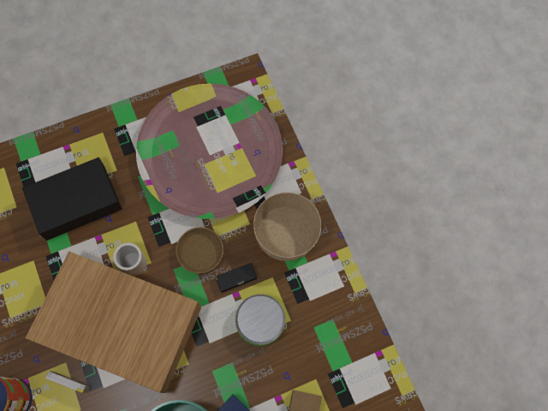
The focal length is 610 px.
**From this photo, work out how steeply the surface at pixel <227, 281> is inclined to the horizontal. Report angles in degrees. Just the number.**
0

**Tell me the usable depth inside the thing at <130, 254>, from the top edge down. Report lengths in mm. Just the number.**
55

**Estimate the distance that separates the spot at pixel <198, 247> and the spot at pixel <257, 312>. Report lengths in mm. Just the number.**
164

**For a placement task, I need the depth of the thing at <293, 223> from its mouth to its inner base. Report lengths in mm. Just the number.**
59

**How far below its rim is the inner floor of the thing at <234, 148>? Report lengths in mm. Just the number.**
15

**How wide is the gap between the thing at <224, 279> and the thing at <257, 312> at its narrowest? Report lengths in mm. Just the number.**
28

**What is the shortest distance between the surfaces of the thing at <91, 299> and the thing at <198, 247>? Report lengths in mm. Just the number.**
50

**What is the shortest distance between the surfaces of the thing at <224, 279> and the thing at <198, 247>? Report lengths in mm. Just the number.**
13

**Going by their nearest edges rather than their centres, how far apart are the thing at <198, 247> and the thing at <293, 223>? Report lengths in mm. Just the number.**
60

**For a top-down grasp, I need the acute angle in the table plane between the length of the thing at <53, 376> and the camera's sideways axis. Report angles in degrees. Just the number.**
20

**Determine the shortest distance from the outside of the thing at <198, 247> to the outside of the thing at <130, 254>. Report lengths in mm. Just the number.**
55

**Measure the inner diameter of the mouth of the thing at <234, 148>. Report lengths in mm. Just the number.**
269

